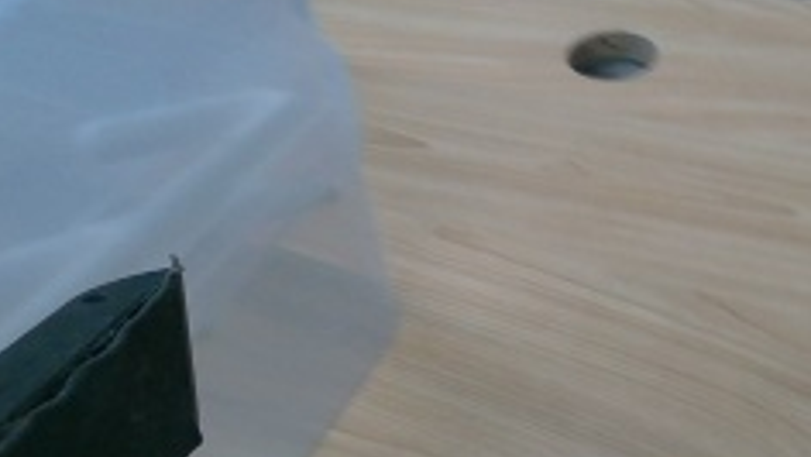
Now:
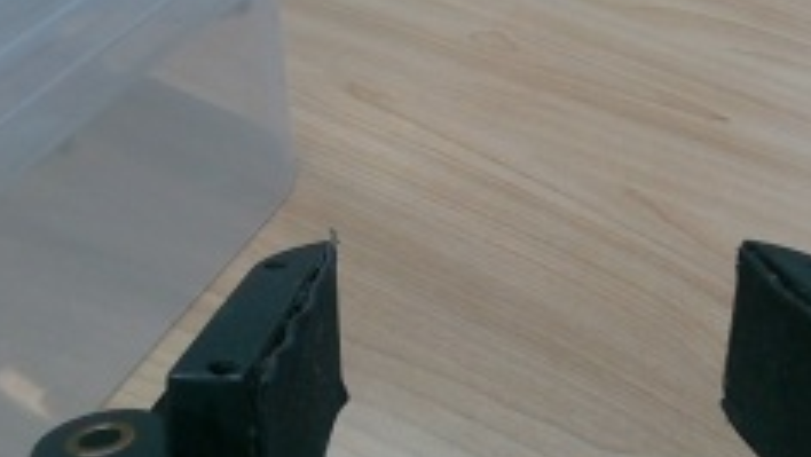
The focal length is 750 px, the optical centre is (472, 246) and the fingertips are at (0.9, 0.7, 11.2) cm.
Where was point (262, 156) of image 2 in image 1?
[362, 307]
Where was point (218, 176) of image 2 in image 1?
[325, 331]
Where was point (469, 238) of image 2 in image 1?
[554, 358]
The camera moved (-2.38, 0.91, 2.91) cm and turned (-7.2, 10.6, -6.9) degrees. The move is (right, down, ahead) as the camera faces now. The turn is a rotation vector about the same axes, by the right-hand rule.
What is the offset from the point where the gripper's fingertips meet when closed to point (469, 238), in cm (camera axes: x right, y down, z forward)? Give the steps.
In image 1: (554, 358)
Lens distortion: small
Without the rotation = (554, 358) rotated by (7.2, -10.6, 6.9) degrees = (407, 263)
Shift in x = 407 - 469 = -62 px
Pixels from centre = 407 - 472 = -65 px
Depth = (focal length × move right - pixels from centre × move ahead) / shift = (750 × (-2.38) - (-65) × 2.91) / (-62) = (-1785 - (-189.15)) / (-62) = -1595.85 / (-62) = 25.7 cm
Right of the camera = (x - centre x) × depth / focal length = (469 - 472) × 25.7 / 750 = -0.1 cm
Down from the camera = (y - centre y) × depth / focal length = (238 - 246) × 25.7 / 750 = -0.3 cm
From the fingertips = (right, down, depth) - fingertips = (-0.1, -0.3, 25.7) - (0.9, 0.7, 11.2) = (-1.0, -1.0, 14.5) cm
If I closed now, would that point be between the fingertips? no
